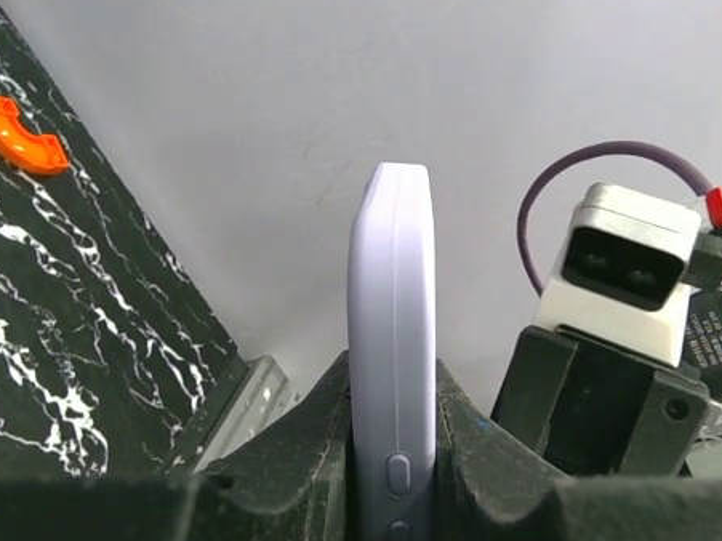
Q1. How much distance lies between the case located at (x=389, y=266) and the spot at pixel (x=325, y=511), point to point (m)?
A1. 0.039

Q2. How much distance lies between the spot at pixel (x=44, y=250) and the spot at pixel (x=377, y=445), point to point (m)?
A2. 0.544

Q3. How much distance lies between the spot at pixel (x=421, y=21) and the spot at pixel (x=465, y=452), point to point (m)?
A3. 0.572

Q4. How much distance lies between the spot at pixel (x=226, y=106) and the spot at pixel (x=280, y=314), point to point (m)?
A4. 0.251

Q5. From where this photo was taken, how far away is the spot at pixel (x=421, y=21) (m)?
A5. 0.594

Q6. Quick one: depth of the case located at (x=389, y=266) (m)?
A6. 0.095

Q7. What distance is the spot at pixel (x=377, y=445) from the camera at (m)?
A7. 0.091

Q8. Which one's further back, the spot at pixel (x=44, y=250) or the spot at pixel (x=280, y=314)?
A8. spot at pixel (x=280, y=314)

